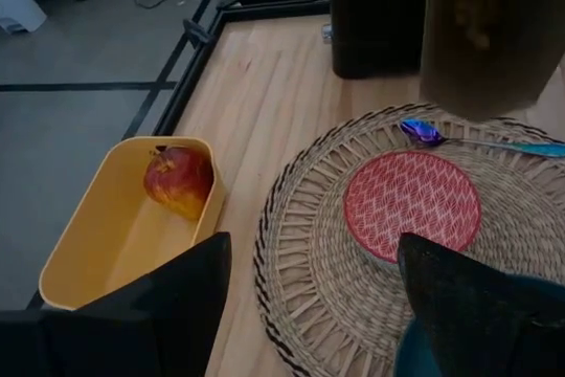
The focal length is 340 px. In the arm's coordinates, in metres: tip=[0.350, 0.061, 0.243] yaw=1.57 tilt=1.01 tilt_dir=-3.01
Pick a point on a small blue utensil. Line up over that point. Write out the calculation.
Small blue utensil: pixel (417, 129)
Spot straight below the gripper: (362, 373)
Offset right in the picture ~ 0.099 m
Offset up in the picture ~ 0.249 m
Picture right, in the arm's axes = (cos(yaw), sin(yaw)) = (cos(1.57), sin(1.57)) = (0.001, 1.000)
Picture up, in the arm's axes = (-sin(yaw), cos(yaw)) = (-1.000, 0.001)
Move = offset right * picture right + offset up * picture up = 0.099 * (0.001, 1.000) + 0.249 * (-1.000, 0.001) = (-0.249, 0.099) m
Target = tip + move = (0.350, 0.061) + (-0.249, 0.099) = (0.101, 0.160) m
Distance to move = sqrt((-0.249)**2 + 0.099**2) = 0.268 m
Already lined up (within 0.02 m)? 0.268 >= 0.02, so no
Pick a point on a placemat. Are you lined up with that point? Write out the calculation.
Placemat: pixel (334, 305)
Spot straight below the gripper: (362, 373)
Offset right in the picture ~ -0.020 m
Offset up in the picture ~ 0.061 m
Picture right, in the arm's axes = (cos(yaw), sin(yaw)) = (cos(1.57), sin(1.57)) = (0.001, 1.000)
Picture up, in the arm's axes = (-sin(yaw), cos(yaw)) = (-1.000, 0.001)
Move = offset right * picture right + offset up * picture up = -0.020 * (0.001, 1.000) + 0.061 * (-1.000, 0.001) = (-0.061, -0.020) m
Target = tip + move = (0.350, 0.061) + (-0.061, -0.020) = (0.289, 0.041) m
Distance to move = sqrt((-0.061)**2 + (-0.020)**2) = 0.064 m
Lined up (within 0.02 m)? 0.064 >= 0.02, so no
